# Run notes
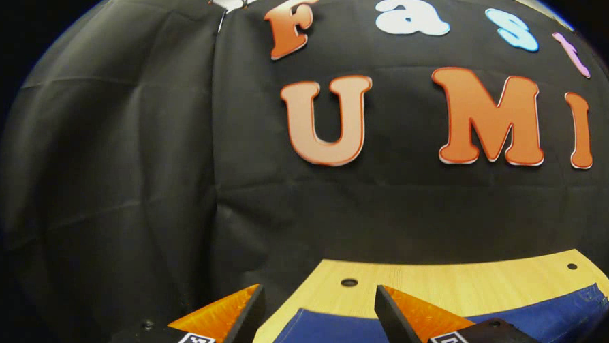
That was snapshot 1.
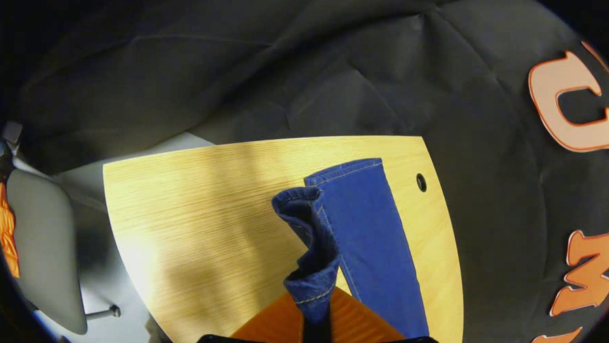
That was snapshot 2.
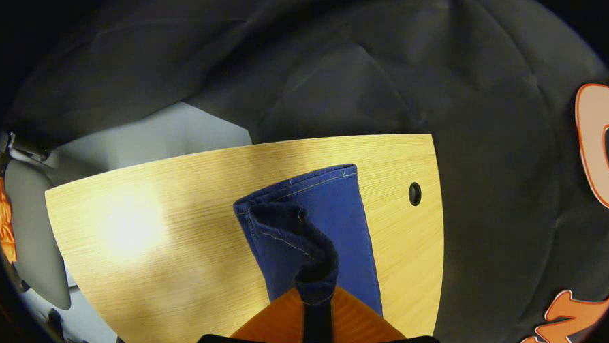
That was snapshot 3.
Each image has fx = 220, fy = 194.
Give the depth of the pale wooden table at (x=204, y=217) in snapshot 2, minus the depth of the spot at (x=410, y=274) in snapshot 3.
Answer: -8 in
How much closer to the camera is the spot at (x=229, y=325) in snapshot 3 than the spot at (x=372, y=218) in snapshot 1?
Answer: 18 in
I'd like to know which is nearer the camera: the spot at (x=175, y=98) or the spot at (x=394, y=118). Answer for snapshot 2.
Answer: The spot at (x=175, y=98)
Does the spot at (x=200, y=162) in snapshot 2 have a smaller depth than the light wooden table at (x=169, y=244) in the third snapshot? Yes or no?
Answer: No
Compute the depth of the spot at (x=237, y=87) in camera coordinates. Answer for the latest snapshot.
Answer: 33 in
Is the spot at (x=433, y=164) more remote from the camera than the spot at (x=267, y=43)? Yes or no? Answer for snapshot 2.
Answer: Yes
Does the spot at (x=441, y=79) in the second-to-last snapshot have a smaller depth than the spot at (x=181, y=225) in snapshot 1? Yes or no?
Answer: Yes
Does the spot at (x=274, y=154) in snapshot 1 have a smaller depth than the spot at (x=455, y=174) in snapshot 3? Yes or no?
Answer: No
